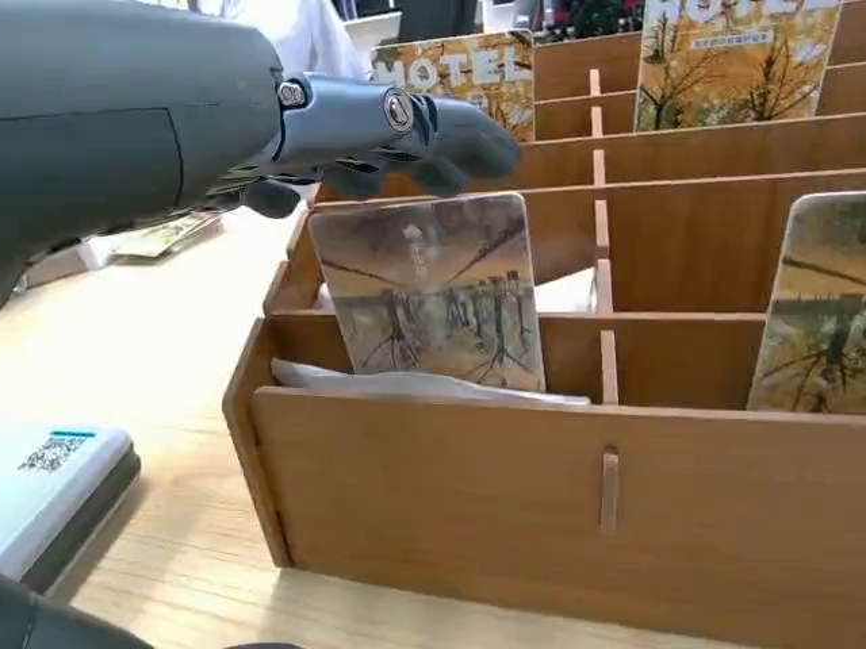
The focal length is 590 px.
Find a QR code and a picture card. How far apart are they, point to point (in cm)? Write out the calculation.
QR code: at (57, 450), depth ≈ 22.5 cm
Picture card: at (425, 290), depth ≈ 14.9 cm
Gap in the image plane ≈ 14.4 cm
Depth gap = 22.5 - 14.9 = 7.6 cm
Straight-line distance = √(gap in the image plane² + depth gap²) = √(14.4² + 7.6²) = 16.3 cm
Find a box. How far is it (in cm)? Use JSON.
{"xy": [596, 502], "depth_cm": 14.2}
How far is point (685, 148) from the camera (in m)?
0.184
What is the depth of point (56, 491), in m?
0.204
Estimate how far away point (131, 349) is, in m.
0.372
